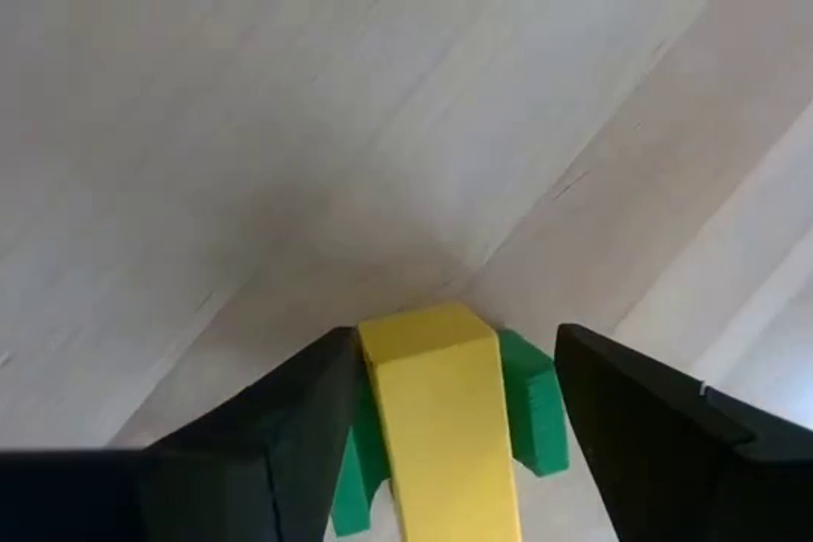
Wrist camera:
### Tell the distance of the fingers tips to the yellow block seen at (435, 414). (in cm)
around 1.5 cm

